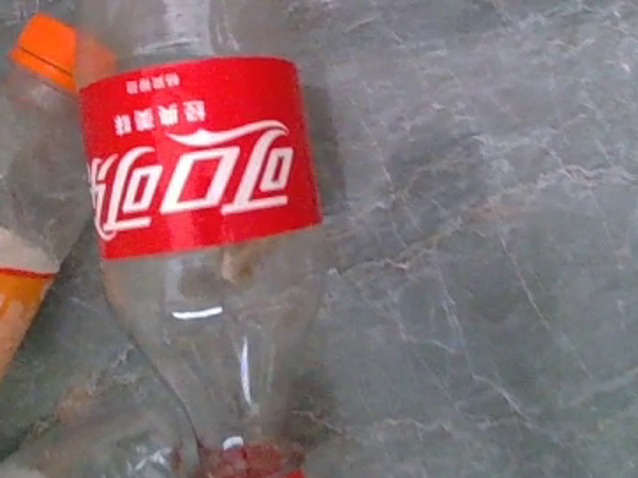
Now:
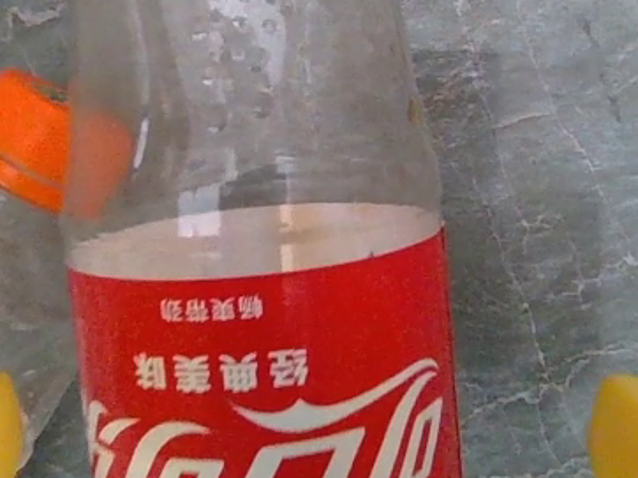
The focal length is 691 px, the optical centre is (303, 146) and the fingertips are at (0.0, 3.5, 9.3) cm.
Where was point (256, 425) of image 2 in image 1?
[178, 143]
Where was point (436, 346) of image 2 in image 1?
[286, 119]
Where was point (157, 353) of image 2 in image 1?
[125, 112]
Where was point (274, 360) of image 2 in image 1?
[185, 106]
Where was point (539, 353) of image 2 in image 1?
[386, 174]
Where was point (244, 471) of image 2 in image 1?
[173, 169]
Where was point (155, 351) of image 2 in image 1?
[124, 111]
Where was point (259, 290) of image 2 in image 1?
[177, 69]
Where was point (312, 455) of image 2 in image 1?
[210, 159]
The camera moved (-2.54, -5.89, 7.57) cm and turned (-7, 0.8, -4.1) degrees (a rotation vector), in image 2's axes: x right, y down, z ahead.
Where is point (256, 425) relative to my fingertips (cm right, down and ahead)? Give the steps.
Same point in image 1: (178, 143)
Lens distortion: small
With the camera's turn undone = (178, 143) rotated by (7, -0.8, 4.1) degrees = (170, 49)
Shift in y = 49 - 425 = -376 px
Pixels from centre = 49 - 146 = -97 px
Depth = (focal length · move down - pixels from centre · move ahead) / shift = (691 · (-5.89) - (-97) · 7.57) / (-376) = (-4069.99 - (-734.29)) / (-376) = -3335.7 / (-376) = 8.9 cm
Right of the camera = (x - centre x) · depth / focal length = (256 - 303) · 8.9 / 691 = -0.6 cm
Down from the camera = (y - centre y) · depth / focal length = (425 - 146) · 8.9 / 691 = 3.6 cm
From the fingertips = (right, down, depth) - fingertips = (-0.6, 3.6, 8.9) - (0.0, 3.5, 9.3) = (-0.6, 0.1, -0.4) cm
Would the fingertips close on that exact spot? yes
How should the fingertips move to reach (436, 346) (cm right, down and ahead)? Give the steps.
Same point in image 1: (286, 119)
Lens distortion: small
With the camera's turn undone = (286, 119) rotated by (7, -0.8, 4.1) degrees = (281, 32)
Shift in y = 32 - 346 = -314 px
Pixels from centre = 32 - 146 = -114 px
Depth = (focal length · move down - pixels from centre · move ahead) / shift = (691 · (-5.89) - (-114) · 7.57) / (-314) = (-4069.99 - (-862.98)) / (-314) = -3207.01 / (-314) = 10.2 cm
Right of the camera = (x - centre x) · depth / focal length = (436 - 303) · 10.2 / 691 = 2.0 cm
Down from the camera = (y - centre y) · depth / focal length = (346 - 146) · 10.2 / 691 = 3.0 cm
From the fingertips = (right, down, depth) - fingertips = (2.0, 3.0, 10.2) - (0.0, 3.5, 9.3) = (2.0, -0.5, 0.9) cm
Would the fingertips close on that exact spot? maybe
